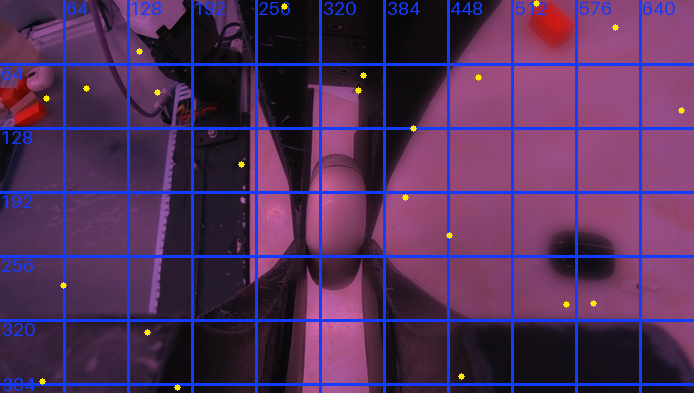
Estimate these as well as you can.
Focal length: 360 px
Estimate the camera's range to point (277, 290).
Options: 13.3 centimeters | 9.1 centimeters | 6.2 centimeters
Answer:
9.1 centimeters
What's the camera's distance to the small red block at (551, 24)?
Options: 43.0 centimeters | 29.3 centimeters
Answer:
43.0 centimeters
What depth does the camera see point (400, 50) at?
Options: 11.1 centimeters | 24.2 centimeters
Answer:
11.1 centimeters
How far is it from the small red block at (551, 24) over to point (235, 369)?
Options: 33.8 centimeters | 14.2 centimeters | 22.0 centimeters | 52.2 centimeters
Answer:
52.2 centimeters
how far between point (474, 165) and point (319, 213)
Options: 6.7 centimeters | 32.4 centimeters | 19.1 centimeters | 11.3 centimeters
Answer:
32.4 centimeters
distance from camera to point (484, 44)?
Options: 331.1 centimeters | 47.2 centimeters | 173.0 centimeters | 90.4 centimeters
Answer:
47.2 centimeters
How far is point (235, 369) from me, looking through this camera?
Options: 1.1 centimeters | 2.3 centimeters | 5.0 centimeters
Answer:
5.0 centimeters
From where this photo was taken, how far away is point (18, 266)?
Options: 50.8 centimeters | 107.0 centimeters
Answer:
50.8 centimeters
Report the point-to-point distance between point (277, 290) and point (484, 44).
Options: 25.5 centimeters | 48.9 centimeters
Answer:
48.9 centimeters
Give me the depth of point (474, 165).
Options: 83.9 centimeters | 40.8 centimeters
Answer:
40.8 centimeters
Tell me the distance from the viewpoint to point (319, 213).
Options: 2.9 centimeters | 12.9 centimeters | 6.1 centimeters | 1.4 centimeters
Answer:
12.9 centimeters
